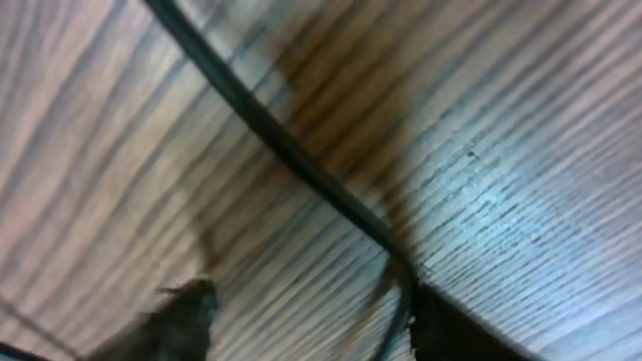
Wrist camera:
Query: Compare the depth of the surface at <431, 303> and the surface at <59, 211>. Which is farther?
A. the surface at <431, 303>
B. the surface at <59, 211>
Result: B.
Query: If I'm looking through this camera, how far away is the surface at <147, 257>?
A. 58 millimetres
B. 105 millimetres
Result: B.
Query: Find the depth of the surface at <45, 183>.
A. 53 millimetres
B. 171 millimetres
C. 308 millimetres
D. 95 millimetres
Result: D.
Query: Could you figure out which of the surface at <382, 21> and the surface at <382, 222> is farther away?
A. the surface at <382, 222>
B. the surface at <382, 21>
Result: A.
